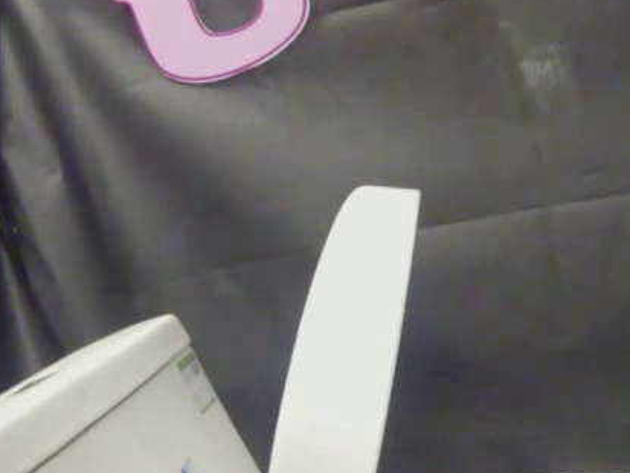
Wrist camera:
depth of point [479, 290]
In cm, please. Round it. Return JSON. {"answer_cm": 60}
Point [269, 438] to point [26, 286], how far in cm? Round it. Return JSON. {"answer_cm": 46}
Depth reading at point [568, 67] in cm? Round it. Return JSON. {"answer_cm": 55}
